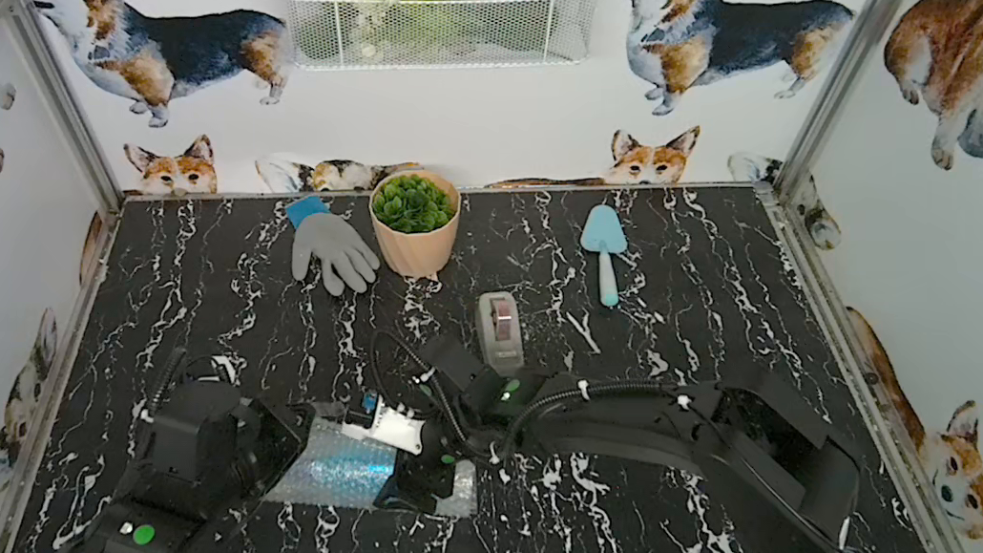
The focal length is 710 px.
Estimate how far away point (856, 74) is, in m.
1.07
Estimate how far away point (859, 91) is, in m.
1.09
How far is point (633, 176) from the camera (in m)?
1.27
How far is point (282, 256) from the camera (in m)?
1.16
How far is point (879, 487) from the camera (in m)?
0.91
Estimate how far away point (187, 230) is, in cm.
120.3
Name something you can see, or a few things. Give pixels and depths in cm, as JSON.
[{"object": "beige pot green plant", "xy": [415, 218], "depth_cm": 104.7}]
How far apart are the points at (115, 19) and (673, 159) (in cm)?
92.8
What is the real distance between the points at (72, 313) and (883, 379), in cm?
125.0
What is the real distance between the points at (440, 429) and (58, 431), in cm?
55.1
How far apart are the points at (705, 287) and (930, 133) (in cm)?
35.5
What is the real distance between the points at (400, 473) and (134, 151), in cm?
76.3
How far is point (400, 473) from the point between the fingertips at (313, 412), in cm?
11.6
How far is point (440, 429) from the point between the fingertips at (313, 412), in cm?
14.1
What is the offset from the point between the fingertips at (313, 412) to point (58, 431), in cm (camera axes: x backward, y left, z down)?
-18.1, 37.3, 6.6
